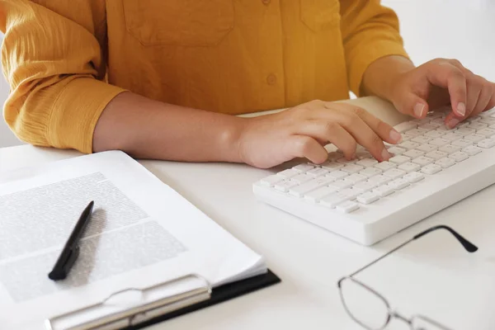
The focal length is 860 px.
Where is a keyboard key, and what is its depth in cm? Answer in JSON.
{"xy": [309, 186], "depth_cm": 89.8}
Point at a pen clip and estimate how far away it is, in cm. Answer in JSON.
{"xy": [64, 265], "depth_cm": 78.0}
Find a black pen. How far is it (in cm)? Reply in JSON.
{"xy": [71, 247], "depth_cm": 80.4}
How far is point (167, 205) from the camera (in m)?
0.90
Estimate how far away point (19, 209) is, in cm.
90.6
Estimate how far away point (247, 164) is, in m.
1.04
